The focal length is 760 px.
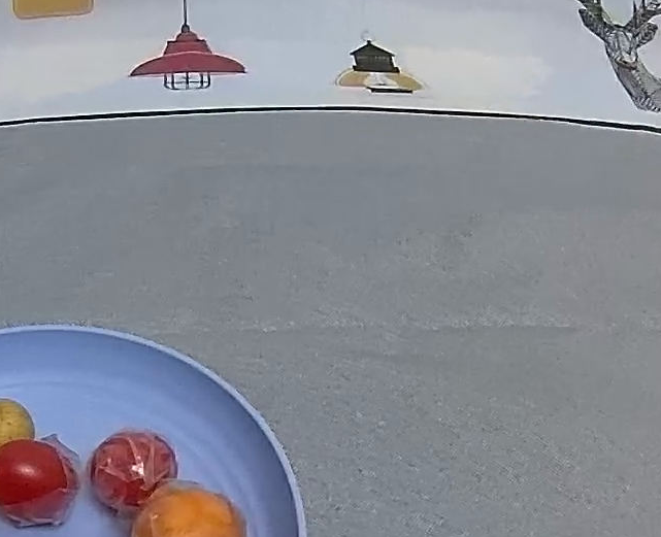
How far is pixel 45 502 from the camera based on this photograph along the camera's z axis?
0.833 ft

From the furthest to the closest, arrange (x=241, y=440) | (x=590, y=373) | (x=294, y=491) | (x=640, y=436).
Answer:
(x=590, y=373)
(x=640, y=436)
(x=241, y=440)
(x=294, y=491)

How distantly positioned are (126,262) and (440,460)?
0.613ft

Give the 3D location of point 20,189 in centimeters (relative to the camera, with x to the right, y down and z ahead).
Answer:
(-17.9, -5.1, 42.7)

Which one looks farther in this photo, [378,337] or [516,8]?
[516,8]

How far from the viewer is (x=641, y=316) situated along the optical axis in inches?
15.44

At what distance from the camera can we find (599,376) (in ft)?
1.161

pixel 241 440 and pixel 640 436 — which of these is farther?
pixel 640 436

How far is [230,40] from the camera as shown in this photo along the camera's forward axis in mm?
576

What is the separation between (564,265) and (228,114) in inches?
9.34

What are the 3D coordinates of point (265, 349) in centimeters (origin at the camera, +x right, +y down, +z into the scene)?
(-2.9, 3.7, 34.5)

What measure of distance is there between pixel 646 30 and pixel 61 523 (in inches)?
24.98

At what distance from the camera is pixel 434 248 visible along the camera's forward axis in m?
0.415

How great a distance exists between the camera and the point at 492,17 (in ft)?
2.030

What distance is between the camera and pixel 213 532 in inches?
9.37

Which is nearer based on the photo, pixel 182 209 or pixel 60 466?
pixel 60 466

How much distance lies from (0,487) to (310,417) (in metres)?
0.129

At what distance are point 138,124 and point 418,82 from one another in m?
0.208

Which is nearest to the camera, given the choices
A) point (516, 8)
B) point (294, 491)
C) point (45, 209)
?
point (294, 491)

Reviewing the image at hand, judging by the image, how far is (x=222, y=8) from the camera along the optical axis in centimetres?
57.6

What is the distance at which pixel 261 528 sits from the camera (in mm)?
262

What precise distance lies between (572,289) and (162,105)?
0.956 feet

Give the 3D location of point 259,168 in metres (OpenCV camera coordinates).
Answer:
(-0.041, -0.060, 0.458)
